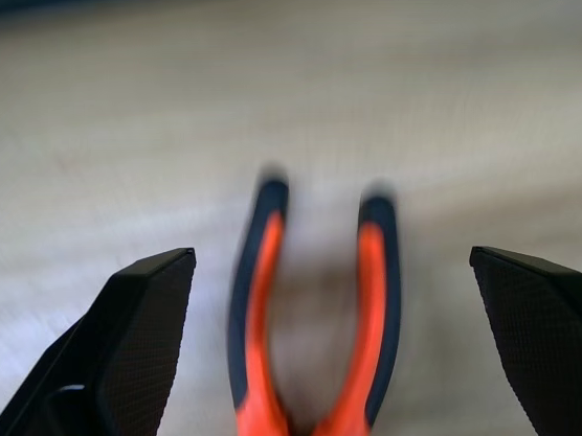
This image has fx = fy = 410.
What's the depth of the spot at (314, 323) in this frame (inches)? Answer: About 6.1 in
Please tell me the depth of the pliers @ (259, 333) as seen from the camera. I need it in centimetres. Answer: About 14.8 cm
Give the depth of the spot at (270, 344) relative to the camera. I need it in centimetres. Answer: About 15.4 cm
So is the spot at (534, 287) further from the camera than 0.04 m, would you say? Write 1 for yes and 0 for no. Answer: 1
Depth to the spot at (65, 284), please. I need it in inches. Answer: About 6.4 in
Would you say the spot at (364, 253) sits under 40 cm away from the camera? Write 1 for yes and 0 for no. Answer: 1
